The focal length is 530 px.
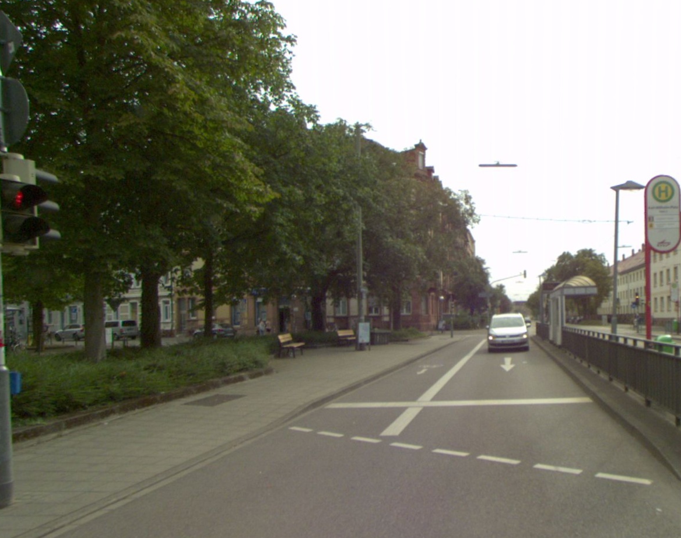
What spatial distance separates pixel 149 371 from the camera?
459 inches

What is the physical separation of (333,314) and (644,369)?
44.4 metres

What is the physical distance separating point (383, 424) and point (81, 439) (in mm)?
4207

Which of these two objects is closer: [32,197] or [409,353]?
[32,197]

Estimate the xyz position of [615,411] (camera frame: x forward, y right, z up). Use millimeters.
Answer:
(6929, 4001, -2050)

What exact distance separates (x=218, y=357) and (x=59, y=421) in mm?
4823

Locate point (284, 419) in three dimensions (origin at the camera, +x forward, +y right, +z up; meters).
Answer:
(9.07, -0.85, -2.52)

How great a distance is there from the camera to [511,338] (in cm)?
2202

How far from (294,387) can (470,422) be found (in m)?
5.34

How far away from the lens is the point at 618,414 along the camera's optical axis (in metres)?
6.69

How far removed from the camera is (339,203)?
19633 mm

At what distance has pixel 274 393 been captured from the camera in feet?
38.9

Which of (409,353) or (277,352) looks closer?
(277,352)

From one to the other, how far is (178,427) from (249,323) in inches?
1672

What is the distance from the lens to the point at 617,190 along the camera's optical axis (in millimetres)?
9875

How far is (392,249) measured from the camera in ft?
91.0

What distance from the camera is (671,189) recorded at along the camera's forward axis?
7127 millimetres

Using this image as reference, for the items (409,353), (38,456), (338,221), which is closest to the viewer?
(38,456)

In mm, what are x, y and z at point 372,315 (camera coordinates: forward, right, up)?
(52063, 3520, -4499)

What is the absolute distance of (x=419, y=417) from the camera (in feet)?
28.6

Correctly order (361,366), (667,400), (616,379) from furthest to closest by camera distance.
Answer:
(361,366) → (616,379) → (667,400)

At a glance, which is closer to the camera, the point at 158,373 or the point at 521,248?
the point at 158,373

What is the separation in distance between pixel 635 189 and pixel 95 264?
10833 millimetres
